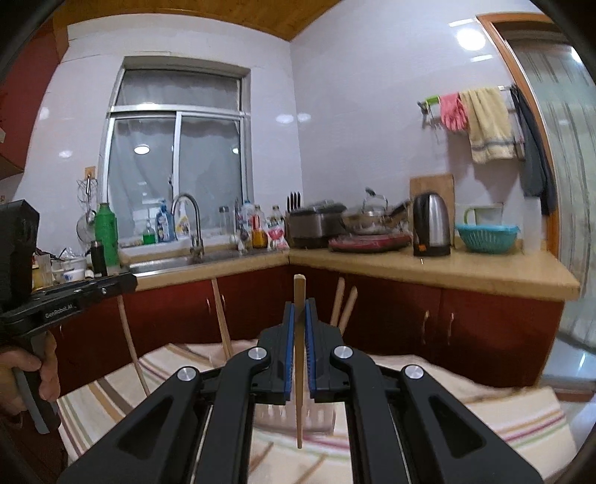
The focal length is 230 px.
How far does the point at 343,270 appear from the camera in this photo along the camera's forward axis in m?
0.809

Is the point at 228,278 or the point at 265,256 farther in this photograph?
the point at 265,256

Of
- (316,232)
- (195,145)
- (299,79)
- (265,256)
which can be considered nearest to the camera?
(265,256)

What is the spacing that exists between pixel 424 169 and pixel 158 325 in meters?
1.428

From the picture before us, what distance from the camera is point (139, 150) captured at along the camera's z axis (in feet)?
4.058

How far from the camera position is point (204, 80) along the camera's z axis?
144.6 cm

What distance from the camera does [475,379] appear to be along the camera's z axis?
0.427m

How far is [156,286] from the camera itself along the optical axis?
721mm

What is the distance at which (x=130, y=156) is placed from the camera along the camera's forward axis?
120.5 cm

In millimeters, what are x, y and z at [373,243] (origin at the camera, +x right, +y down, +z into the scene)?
(295, -31, 872)

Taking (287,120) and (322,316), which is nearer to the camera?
(322,316)

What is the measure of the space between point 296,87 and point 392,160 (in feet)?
4.145

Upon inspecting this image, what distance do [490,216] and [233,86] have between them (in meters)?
2.140

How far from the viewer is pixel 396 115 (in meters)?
1.072

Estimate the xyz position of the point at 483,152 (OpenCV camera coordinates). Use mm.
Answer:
(810, -435, 687)

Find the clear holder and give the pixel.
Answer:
(294,414)

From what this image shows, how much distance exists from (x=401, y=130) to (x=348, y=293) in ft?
3.176

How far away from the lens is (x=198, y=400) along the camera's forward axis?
0.202 feet
